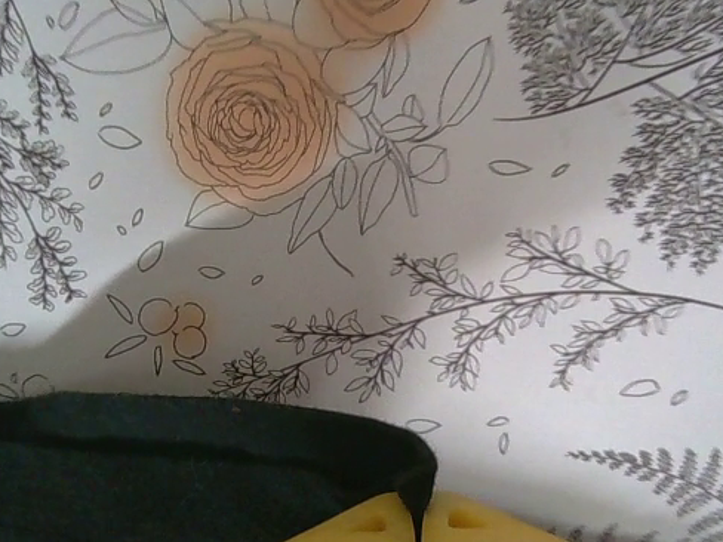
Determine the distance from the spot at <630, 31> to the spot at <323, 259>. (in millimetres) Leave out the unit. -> 84
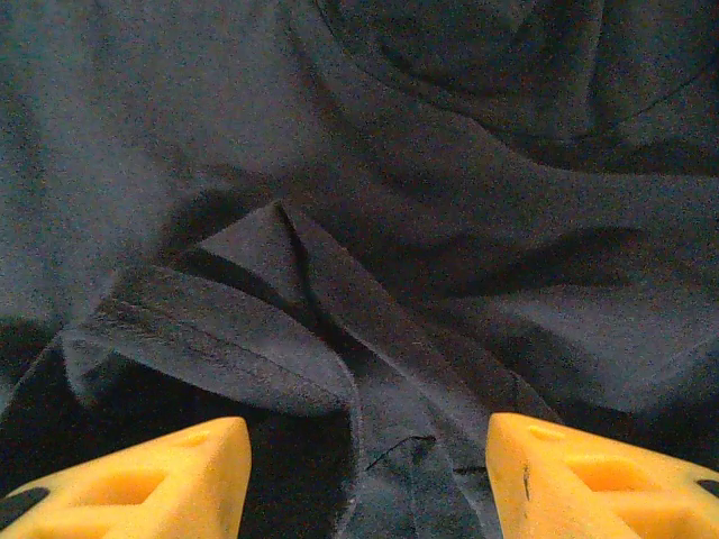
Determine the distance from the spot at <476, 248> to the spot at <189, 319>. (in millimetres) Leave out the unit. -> 119
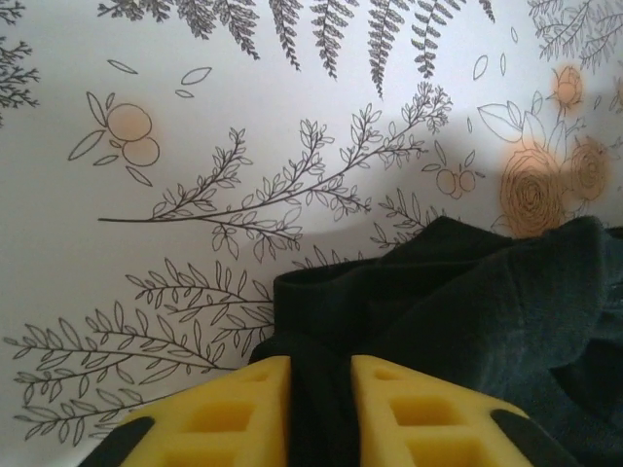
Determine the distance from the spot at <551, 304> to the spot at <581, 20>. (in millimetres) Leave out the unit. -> 151
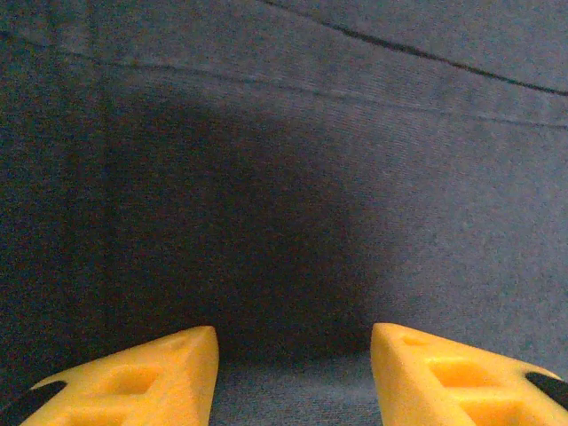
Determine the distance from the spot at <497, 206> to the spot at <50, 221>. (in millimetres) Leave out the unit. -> 140
